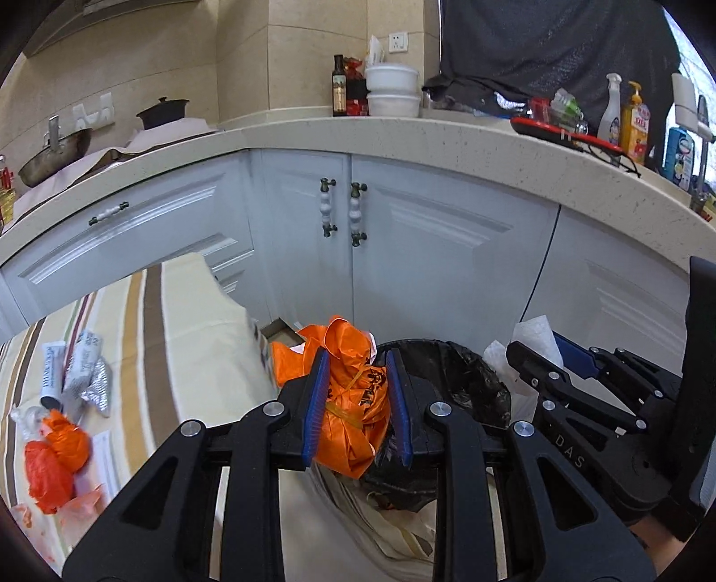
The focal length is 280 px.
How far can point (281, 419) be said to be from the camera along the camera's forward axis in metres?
0.07

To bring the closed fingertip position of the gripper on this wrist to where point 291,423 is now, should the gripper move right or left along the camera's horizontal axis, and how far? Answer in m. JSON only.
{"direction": "left", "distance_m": 0.020}

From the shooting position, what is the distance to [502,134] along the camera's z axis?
9.04 inches

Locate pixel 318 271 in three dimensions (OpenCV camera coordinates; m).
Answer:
(-0.100, -0.045, 0.664)

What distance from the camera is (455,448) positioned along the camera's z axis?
6.1 centimetres

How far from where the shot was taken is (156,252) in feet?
1.88

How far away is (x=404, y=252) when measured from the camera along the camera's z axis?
45.1 cm

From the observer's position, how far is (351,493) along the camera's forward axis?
1.351ft

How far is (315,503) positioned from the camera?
129 mm

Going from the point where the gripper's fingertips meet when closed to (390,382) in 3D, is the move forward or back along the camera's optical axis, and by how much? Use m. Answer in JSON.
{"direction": "back", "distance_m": 0.029}

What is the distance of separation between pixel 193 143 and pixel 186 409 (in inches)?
24.73

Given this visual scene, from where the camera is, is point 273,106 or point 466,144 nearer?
point 466,144

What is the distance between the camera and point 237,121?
824 millimetres

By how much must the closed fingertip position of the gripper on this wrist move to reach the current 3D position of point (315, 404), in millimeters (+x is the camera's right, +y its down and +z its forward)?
(-14, 3, -46)

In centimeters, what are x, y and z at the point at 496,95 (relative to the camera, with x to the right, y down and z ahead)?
(41.4, -59.0, 60.9)

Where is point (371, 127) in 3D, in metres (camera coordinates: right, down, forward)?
(0.016, -0.230, 0.344)

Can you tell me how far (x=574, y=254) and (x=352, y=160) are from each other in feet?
1.21

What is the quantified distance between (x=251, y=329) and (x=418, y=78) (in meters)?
0.89

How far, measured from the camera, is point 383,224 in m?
0.46

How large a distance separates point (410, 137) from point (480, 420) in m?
0.44

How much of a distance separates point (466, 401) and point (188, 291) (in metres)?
0.47

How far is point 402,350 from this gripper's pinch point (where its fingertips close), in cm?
34.9

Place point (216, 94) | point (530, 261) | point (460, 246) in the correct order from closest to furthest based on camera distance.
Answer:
1. point (530, 261)
2. point (460, 246)
3. point (216, 94)

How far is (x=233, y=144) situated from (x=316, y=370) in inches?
28.19

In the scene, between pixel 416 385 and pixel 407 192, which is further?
pixel 407 192

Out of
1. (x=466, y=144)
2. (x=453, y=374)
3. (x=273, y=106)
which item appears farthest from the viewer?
(x=273, y=106)

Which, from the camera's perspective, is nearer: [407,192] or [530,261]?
[530,261]
